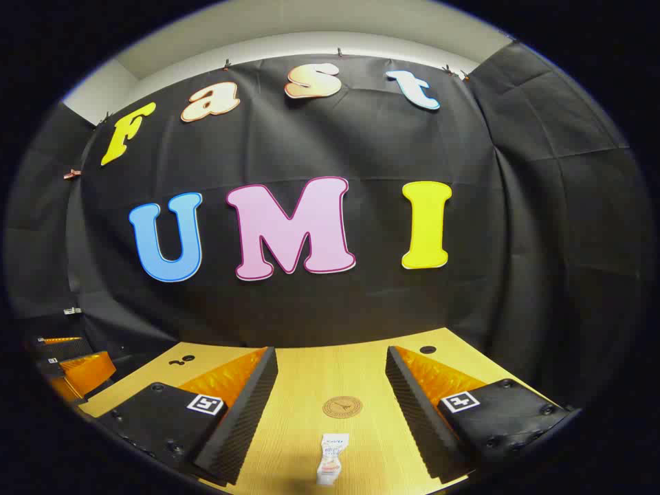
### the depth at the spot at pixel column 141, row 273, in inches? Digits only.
23.0

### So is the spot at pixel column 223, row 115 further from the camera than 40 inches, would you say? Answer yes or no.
No

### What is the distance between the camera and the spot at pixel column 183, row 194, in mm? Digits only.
580

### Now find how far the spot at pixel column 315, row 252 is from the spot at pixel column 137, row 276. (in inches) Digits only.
26.5

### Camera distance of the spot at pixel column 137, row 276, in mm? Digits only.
576

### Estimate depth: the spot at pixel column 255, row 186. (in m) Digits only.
0.593

